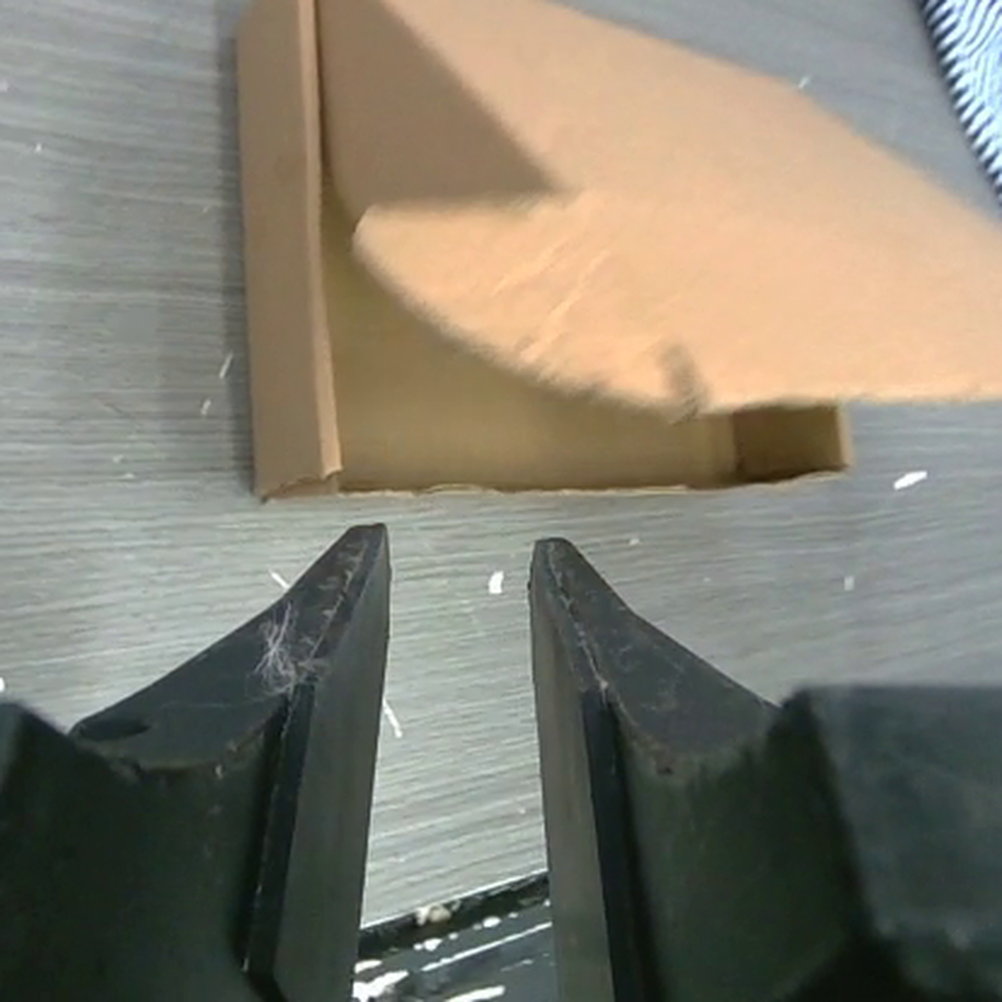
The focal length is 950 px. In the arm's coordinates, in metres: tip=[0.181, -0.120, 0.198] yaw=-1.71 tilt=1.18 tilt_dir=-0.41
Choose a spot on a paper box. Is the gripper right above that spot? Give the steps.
Paper box: at (567, 255)
Spot straight below the gripper: (127, 587)
Error right in the image ≈ 0.035 m
Error up in the image ≈ 0.061 m
Image right, in the arm's axes = (cos(yaw), sin(yaw)) = (cos(-1.71), sin(-1.71)) = (-0.139, -0.990)
Image up, in the arm's axes = (-sin(yaw), cos(yaw)) = (0.990, -0.139)
Move = error right · image right + error up · image up = 0.035 · (-0.139, -0.990) + 0.061 · (0.990, -0.139) = (0.056, -0.043) m
Goal = tip + move = (0.181, -0.120) + (0.056, -0.043) = (0.237, -0.163) m
Distance to move = √(0.056² + (-0.043)²) = 0.071 m
Lined up (within 0.02 m)? 0.071 ≥ 0.02, so no
